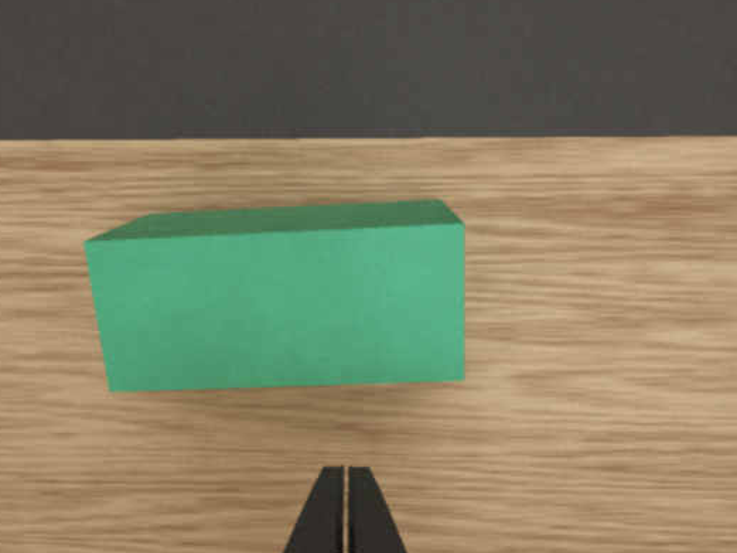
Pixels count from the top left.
measured depth of the block at (282, 297) ... 0.204 m.
the surface at (647, 389) depth (from camera) ... 0.285 m.
more distant: the surface at (88, 382) or the surface at (577, 24) ... The surface at (88, 382).
distance the block at (282, 297) to the surface at (88, 382) ... 0.143 m.
Distance (the surface at (468, 324), the surface at (647, 389)) ... 0.093 m.
lens-to-surface at (468, 324) distance ... 0.276 m.
farther object (the surface at (716, 345) | the surface at (276, 238)) ... The surface at (716, 345).
the surface at (657, 320) camera depth ... 0.276 m.
